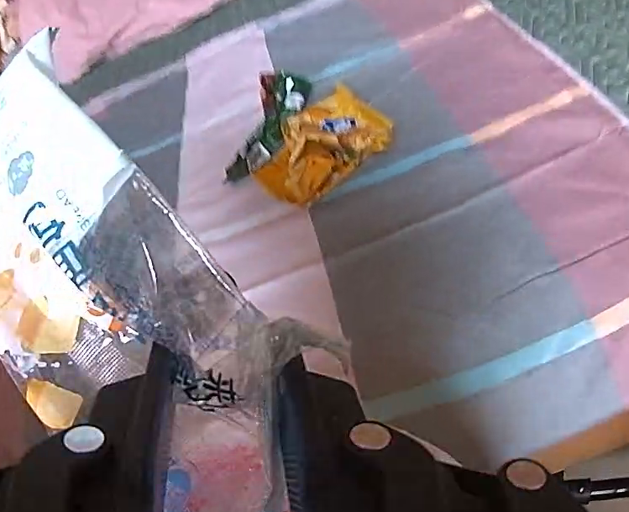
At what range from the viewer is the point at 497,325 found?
31.5cm

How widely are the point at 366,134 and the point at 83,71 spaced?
2.554 feet

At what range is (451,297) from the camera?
0.340m

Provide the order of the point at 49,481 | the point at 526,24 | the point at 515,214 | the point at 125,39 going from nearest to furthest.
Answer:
the point at 49,481, the point at 515,214, the point at 526,24, the point at 125,39

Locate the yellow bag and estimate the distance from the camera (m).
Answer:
(320,151), 0.408 m

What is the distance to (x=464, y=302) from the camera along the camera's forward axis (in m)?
0.334

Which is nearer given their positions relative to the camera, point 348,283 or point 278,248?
point 348,283

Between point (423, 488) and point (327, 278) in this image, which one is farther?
point (327, 278)

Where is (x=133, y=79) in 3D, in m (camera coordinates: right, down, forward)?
(-0.299, -0.297, 0.796)

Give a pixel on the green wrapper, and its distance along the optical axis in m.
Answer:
(279, 101), 0.510 m

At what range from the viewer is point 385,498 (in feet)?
0.219

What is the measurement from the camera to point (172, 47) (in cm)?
82.9

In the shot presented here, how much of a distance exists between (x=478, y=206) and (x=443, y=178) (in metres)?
0.044

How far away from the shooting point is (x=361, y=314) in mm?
356

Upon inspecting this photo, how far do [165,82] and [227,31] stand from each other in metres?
0.147

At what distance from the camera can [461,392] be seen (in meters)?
0.299

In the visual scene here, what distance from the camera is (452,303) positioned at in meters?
0.337

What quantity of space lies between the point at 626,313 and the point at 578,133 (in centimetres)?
16.9

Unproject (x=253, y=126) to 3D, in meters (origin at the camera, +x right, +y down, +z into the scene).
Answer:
(-0.067, -0.144, 0.560)
